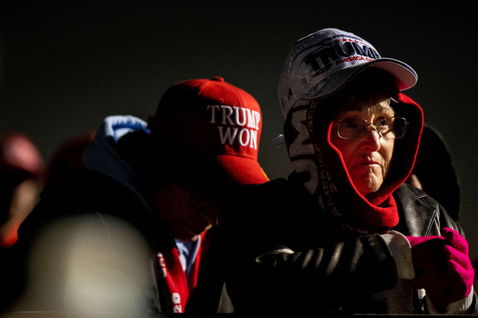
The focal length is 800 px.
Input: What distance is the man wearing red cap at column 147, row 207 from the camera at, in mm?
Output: 1803 millimeters.
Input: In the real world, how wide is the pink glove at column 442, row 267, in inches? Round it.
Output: 4 inches.
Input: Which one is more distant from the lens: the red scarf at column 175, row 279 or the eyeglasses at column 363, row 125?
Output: The red scarf.
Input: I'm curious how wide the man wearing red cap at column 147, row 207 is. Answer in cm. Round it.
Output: 48 centimeters.
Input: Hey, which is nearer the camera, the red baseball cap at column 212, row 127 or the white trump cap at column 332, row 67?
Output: The white trump cap.
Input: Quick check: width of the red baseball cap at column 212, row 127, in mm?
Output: 207 millimeters.
